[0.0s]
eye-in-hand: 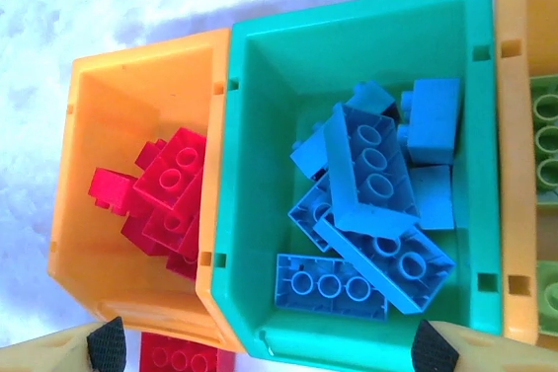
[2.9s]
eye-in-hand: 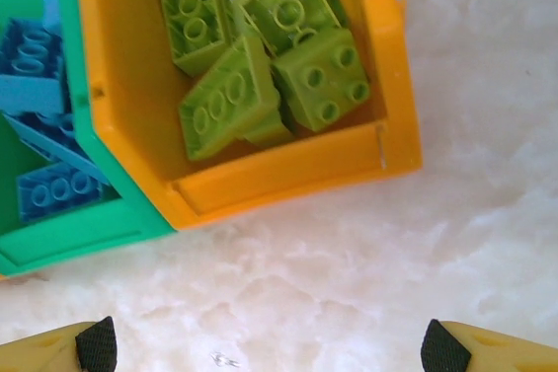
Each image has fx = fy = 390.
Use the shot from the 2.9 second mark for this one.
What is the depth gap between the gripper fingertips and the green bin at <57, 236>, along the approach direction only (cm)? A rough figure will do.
11

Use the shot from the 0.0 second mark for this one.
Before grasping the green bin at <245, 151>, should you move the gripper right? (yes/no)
No.

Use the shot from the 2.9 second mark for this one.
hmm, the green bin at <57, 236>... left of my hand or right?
left

